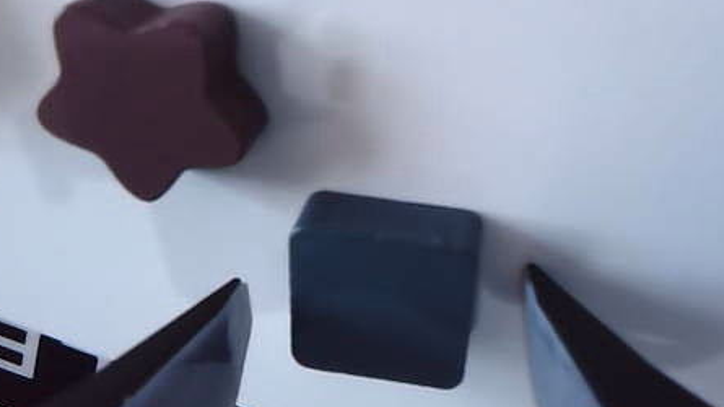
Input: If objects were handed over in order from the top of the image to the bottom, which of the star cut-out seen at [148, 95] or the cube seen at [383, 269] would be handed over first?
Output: the star cut-out
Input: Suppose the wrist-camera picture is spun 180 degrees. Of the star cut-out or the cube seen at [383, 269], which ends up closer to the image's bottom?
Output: the star cut-out
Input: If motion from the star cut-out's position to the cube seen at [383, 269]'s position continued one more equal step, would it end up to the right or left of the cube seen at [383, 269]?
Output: right
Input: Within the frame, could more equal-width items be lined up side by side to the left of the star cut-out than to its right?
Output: no
